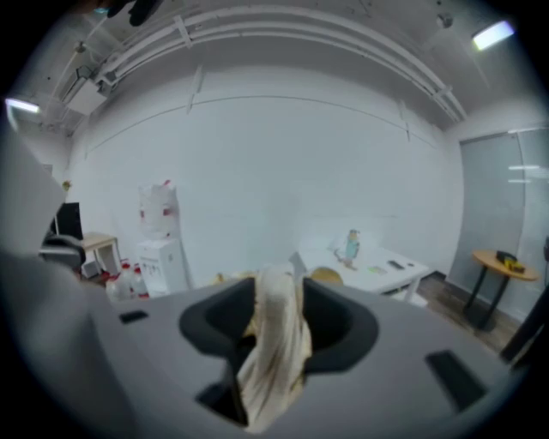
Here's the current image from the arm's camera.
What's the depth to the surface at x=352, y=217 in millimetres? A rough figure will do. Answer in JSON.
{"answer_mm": 1103}
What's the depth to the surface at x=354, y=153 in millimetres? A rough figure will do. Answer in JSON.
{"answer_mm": 1048}
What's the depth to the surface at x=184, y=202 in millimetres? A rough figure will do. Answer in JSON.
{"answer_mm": 1029}
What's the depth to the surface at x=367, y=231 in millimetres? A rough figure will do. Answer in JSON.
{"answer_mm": 1125}
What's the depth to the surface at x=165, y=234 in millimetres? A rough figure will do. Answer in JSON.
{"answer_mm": 935}
